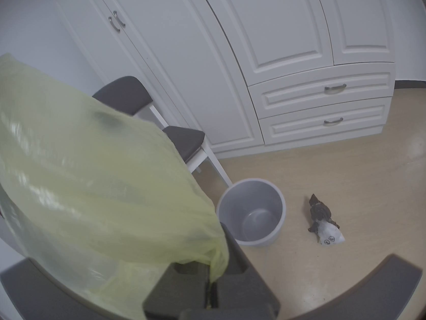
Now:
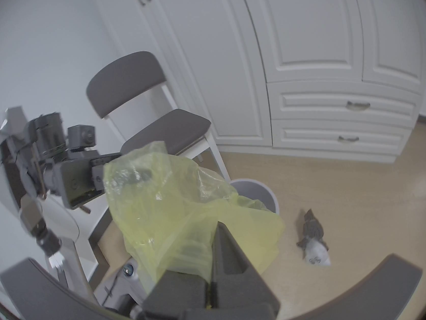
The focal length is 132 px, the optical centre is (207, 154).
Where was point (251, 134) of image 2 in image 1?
[243, 137]
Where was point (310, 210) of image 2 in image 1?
[313, 195]
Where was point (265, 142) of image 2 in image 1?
[257, 141]
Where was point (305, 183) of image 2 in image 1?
[303, 171]
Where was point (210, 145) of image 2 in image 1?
[208, 155]
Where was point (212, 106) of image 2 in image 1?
[201, 117]
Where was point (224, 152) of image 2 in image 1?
[222, 159]
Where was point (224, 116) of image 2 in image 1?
[213, 125]
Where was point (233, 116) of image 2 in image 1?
[222, 123]
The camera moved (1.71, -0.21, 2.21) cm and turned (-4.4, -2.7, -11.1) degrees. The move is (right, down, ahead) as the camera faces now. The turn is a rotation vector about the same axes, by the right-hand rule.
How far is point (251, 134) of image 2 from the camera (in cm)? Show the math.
In image 1: (243, 137)
Lens distortion: small
With the camera's turn undone = (243, 137) rotated by (4.4, 2.7, 11.1) degrees = (254, 134)
Shift in x = 254 − 251 = 3 px, too small to triangulate
Estimated depth ≈ 72.6 cm
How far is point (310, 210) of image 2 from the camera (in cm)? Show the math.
In image 1: (313, 195)
Lens distortion: too large to triangulate
Estimated depth ≈ 40.4 cm
